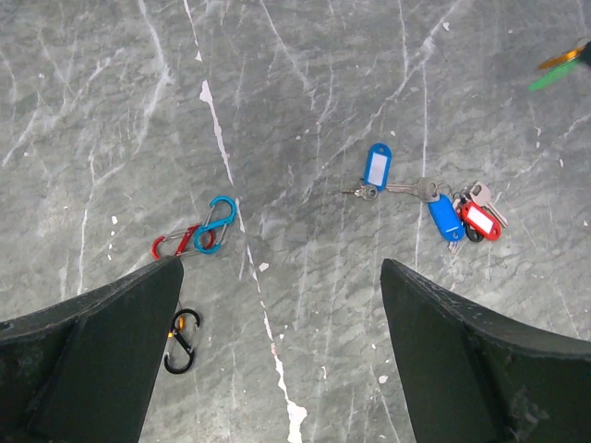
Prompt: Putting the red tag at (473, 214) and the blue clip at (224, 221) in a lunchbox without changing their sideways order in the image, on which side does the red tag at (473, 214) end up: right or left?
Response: right

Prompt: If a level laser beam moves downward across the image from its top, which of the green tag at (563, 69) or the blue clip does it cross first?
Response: the green tag

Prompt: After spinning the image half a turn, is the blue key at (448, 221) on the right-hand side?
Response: no

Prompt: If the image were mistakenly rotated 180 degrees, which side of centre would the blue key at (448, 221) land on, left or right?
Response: left

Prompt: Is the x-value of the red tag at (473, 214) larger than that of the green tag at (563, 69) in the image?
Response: no

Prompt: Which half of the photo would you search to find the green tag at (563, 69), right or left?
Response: right

